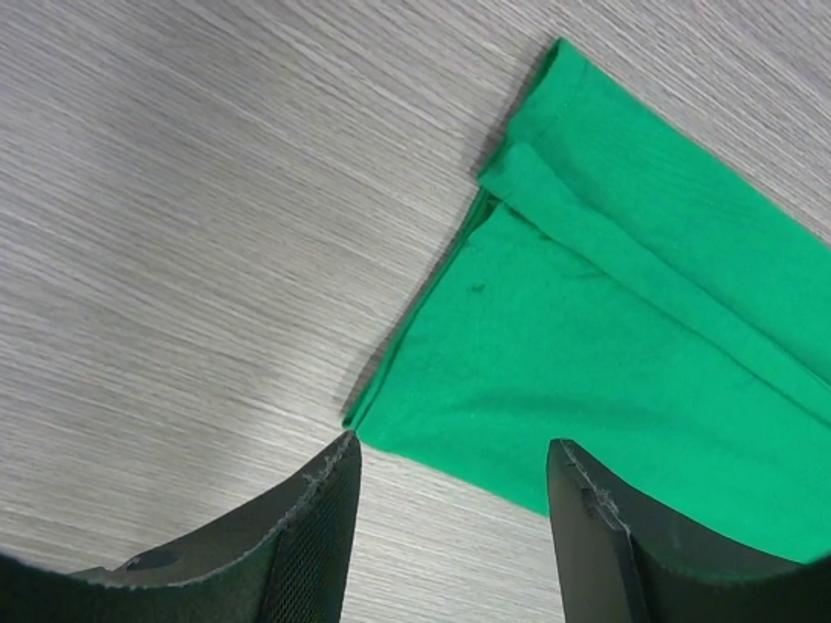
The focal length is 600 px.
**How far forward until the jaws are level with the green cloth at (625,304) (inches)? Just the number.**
5.5

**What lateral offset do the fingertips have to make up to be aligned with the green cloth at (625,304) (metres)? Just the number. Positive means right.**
0.083

